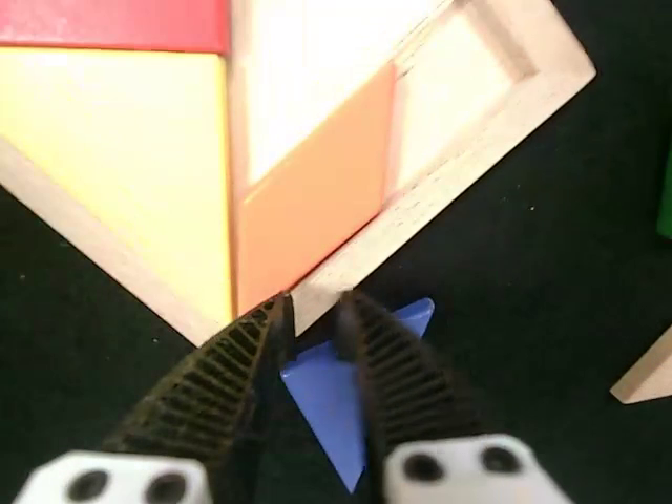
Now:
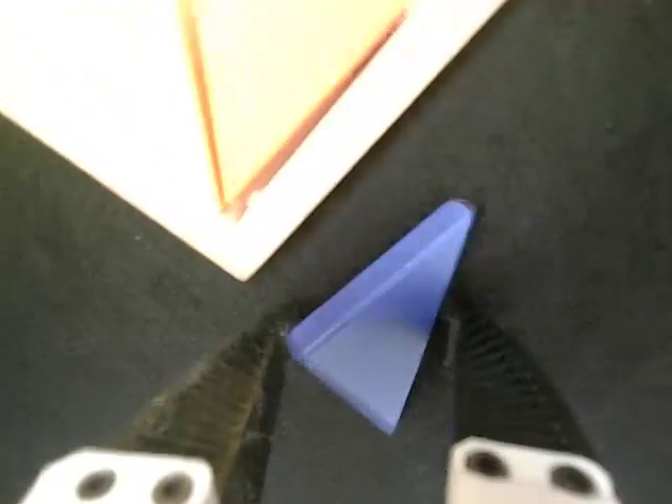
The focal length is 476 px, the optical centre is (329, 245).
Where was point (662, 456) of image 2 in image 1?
out of view
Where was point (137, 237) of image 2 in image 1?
[155, 340]
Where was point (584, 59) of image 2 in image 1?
[487, 243]
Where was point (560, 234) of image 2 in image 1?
[475, 357]
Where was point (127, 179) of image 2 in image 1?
[164, 299]
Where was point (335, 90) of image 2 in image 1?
[326, 252]
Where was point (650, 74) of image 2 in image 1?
[529, 254]
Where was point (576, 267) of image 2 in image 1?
[487, 381]
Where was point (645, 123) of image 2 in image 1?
[528, 285]
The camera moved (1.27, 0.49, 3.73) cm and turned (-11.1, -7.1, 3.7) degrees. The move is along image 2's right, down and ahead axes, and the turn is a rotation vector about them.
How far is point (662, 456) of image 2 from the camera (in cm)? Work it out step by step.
Match in image 1: out of view, so can't triangulate
Depth by eye ~ 14.0 cm
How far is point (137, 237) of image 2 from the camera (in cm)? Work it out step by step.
Match in image 1: (155, 340)
Lens distortion: small
Corrected for the turn = (155, 340) rotated by (11.1, 7.1, -3.7) degrees = (225, 253)
Parallax in x = 225 - 137 = 88 px
Pixels from centre = 225 - 329 = -104 px
Depth = (focal length * move right - pixels from centre * move ahead) / parallax = (476 * 1.27 - (-104) * 3.73) / 88 = (604.52 - (-387.92)) / 88 = 992.44 / 88 = 11.3 cm
